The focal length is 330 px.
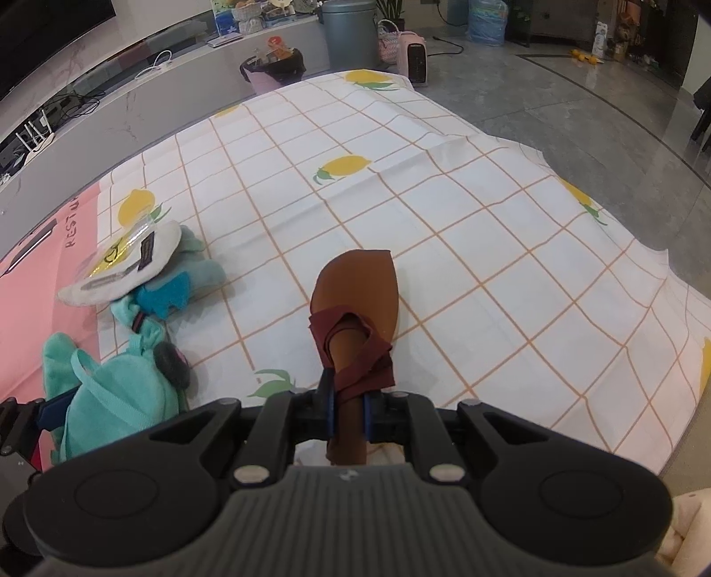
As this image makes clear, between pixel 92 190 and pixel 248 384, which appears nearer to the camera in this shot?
pixel 248 384

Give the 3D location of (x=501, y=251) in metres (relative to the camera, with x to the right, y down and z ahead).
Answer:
(0.100, -0.031, 0.205)

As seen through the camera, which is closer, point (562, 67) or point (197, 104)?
point (197, 104)

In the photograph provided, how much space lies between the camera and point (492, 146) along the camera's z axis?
0.846 ft

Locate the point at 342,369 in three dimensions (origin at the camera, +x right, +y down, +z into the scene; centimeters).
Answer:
(-0.3, 2.6, 11.9)

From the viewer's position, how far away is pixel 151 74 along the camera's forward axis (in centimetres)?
101.7

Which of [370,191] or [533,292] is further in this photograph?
[370,191]

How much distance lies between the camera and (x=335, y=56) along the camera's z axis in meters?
1.205

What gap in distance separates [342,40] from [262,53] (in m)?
0.384

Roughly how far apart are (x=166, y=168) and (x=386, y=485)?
1.203 ft

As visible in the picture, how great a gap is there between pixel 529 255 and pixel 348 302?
0.137 metres

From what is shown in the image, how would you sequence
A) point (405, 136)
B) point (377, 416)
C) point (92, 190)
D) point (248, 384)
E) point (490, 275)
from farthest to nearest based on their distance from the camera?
point (92, 190) → point (405, 136) → point (490, 275) → point (248, 384) → point (377, 416)

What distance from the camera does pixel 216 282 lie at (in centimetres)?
19.8

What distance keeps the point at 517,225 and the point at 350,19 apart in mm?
1361

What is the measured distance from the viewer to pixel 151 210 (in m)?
0.272

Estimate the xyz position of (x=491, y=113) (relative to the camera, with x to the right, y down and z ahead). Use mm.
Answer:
(527, -696, 1032)

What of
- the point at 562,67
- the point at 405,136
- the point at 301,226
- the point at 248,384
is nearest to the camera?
the point at 248,384

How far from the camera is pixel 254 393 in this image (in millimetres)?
174

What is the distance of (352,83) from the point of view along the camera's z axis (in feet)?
1.188

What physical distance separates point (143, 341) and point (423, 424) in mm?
176

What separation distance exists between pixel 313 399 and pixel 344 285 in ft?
0.219

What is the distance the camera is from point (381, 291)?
156 mm

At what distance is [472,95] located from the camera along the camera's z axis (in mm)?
1118
